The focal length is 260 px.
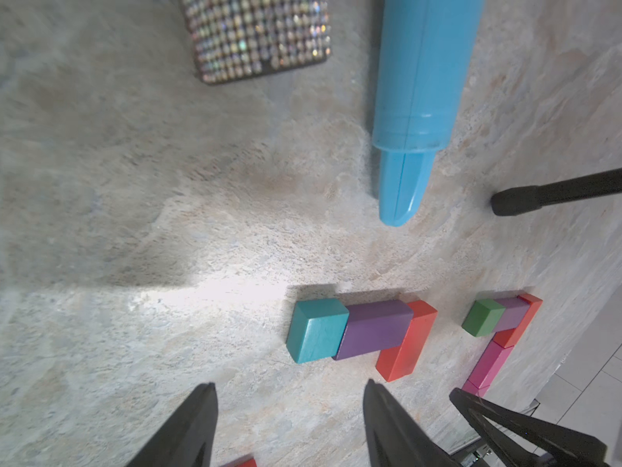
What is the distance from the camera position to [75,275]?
87 mm

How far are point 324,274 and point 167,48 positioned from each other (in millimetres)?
114

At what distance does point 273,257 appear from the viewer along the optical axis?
4.99 inches

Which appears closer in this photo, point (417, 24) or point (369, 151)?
point (417, 24)

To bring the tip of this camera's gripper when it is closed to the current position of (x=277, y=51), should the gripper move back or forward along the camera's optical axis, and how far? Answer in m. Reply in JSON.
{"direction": "back", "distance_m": 0.030}

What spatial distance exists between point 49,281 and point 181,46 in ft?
0.285

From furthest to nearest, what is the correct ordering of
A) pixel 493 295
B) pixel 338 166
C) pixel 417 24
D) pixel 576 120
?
pixel 493 295 > pixel 576 120 > pixel 338 166 > pixel 417 24

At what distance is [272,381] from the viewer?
16.1cm

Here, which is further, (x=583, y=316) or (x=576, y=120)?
(x=583, y=316)

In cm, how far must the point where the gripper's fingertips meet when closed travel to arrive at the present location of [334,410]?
14.6

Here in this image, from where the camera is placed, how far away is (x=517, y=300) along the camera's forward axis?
11.79 inches

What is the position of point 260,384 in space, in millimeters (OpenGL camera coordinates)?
(-32, -88, -156)

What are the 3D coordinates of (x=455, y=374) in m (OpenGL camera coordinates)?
(0.167, -0.153, -0.310)

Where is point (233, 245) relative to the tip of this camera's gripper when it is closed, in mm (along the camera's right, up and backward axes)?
(-28, 49, -21)

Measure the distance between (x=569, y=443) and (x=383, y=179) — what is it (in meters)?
0.230

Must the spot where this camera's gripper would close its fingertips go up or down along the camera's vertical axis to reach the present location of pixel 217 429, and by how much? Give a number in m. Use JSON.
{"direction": "down", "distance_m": 0.059}

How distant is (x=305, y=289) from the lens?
145mm

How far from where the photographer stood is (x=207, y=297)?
0.383 ft

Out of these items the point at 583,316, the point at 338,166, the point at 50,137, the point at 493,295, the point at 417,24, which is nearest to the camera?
the point at 50,137

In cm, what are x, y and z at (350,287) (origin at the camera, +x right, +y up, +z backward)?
(2.4, -3.1, -16.3)

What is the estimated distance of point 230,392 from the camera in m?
0.147

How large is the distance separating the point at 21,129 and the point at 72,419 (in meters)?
0.114

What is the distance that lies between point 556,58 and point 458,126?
0.271 feet

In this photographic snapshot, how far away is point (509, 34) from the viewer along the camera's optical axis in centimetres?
14.8

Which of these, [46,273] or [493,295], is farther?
[493,295]

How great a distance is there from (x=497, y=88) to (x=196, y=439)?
8.33 inches

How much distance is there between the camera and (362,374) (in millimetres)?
211
